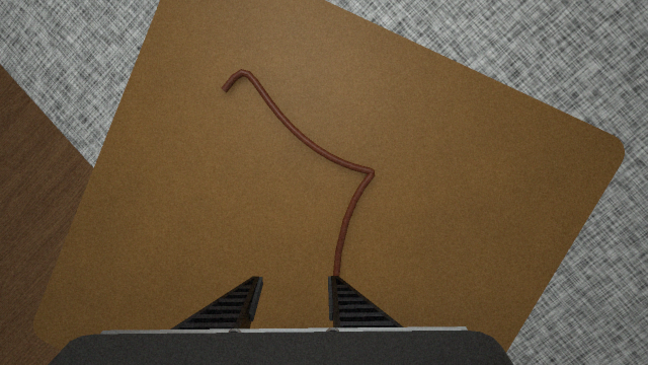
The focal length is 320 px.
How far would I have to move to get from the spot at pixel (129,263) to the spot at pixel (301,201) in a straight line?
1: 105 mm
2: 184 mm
2: 184 mm
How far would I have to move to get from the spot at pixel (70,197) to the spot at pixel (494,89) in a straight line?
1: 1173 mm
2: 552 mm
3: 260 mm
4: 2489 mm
1: 1173 mm
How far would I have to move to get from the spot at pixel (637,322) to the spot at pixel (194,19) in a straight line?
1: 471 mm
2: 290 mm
1: 471 mm
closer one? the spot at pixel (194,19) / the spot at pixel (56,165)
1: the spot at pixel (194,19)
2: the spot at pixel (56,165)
1: the spot at pixel (194,19)
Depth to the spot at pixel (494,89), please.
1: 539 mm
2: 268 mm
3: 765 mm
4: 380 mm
2: 268 mm
